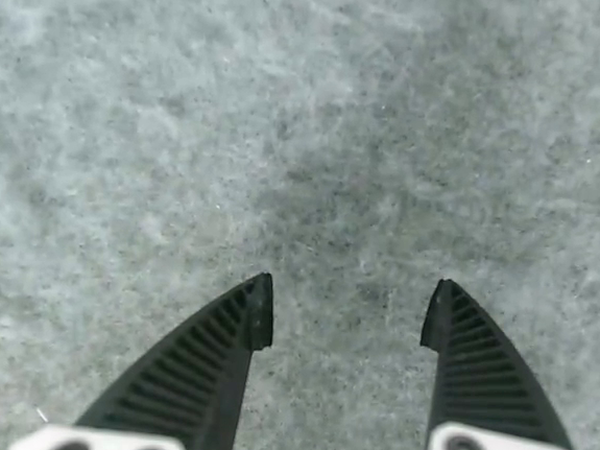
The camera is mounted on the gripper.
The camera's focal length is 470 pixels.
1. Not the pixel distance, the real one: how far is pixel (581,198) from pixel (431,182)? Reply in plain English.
It comes to 1.8 inches.
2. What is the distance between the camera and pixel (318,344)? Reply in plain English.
5.6 inches, roughly.
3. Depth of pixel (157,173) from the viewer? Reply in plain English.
That's 5.3 inches.
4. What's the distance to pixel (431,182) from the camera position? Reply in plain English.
That's 5.4 inches.
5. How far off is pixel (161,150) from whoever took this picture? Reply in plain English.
It's 5.3 inches away.
